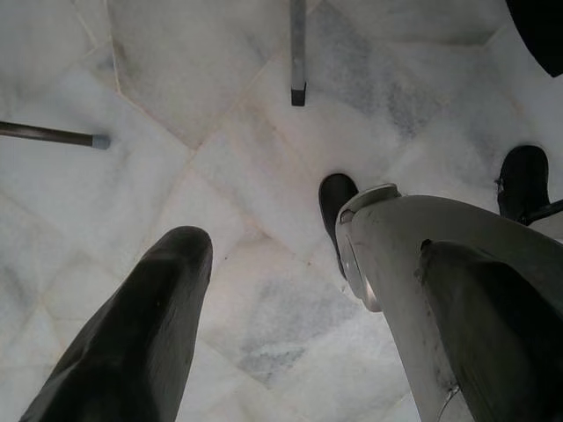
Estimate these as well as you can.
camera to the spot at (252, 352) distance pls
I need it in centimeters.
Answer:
Somewhere near 68.5 cm.
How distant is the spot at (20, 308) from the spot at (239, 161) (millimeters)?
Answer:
Roughly 534 mm.
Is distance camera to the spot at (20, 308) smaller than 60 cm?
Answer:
no
